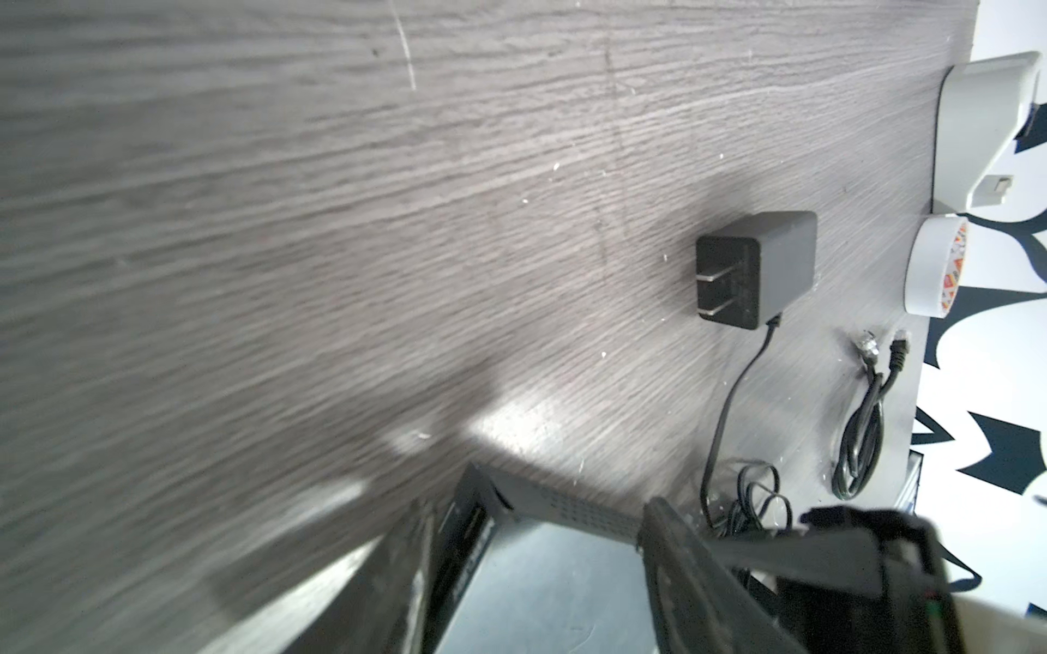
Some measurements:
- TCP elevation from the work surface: 0.9 in
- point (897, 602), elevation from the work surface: 2.9 in
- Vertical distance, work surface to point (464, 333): 0.0 in
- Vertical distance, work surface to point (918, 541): 2.9 in
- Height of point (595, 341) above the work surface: 0.0 in
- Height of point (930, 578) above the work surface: 3.1 in
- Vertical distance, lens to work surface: 3.6 in
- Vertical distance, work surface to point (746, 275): 0.7 in
